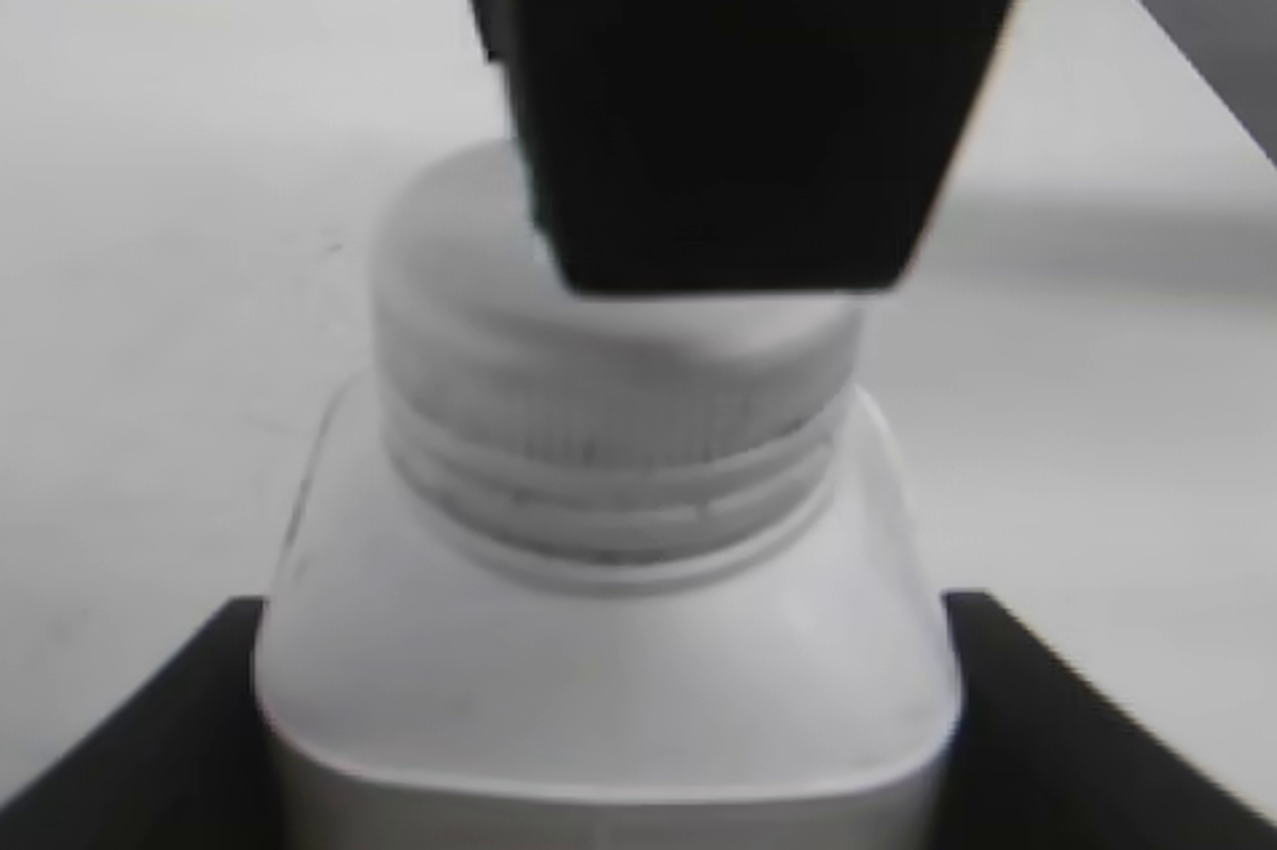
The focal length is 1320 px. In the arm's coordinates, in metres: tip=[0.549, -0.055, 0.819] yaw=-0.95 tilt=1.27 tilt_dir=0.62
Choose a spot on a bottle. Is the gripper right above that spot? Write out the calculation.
Bottle: pixel (604, 727)
Going straight down, the gripper lands at: (607, 697)
Gap right in the image ≈ -0.001 m
Gap up in the image ≈ -0.018 m
Image right, in the arm's axes = (cos(yaw), sin(yaw)) = (cos(-0.95), sin(-0.95)) = (0.582, -0.813)
Image up, in the arm's axes = (-sin(yaw), cos(yaw)) = (0.813, 0.582)
Move = gap right * image right + gap up * image up = -0.001 * (0.582, -0.813) + (-0.018) * (0.813, 0.582) = (-0.015, -0.010) m
New position = tip + move = (0.549, -0.055) + (-0.015, -0.010) = (0.534, -0.065) m
Length of the move = sqrt((-0.015)^2 + (-0.010)^2) = 0.018 m
Lined up (within 0.02 m)? 0.018 < 0.02, so yes
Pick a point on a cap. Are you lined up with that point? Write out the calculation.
Cap: pixel (604, 382)
Going straight down, the gripper lands at: (607, 697)
Gap right in the image ≈ 0.000 m
Gap up in the image ≈ -0.007 m (as if seen from straight overhead; perspective puts the point's pixel above the landing spot)
Image right, in the arm's axes = (cos(yaw), sin(yaw)) = (cos(-0.95), sin(-0.95)) = (0.582, -0.813)
Image up, in the arm's axes = (-sin(yaw), cos(yaw)) = (0.813, 0.582)
Move = gap right * image right + gap up * image up = 0.000 * (0.582, -0.813) + (-0.007) * (0.813, 0.582) = (-0.006, -0.004) m
New position = tip + move = (0.549, -0.055) + (-0.006, -0.004) = (0.543, -0.059) m
Length of the move = sqrt((-0.006)^2 + (-0.004)^2) = 0.007 m
Lined up (within 0.02 m)? 0.007 < 0.02, so yes
